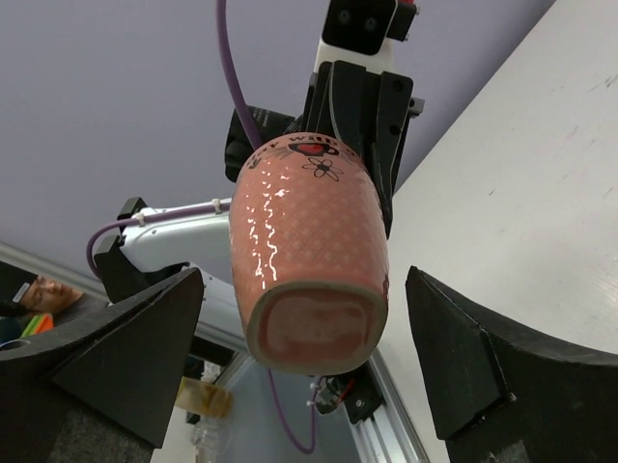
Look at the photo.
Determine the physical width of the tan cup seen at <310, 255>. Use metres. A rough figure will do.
0.05m

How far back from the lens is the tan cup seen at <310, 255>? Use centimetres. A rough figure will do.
11cm

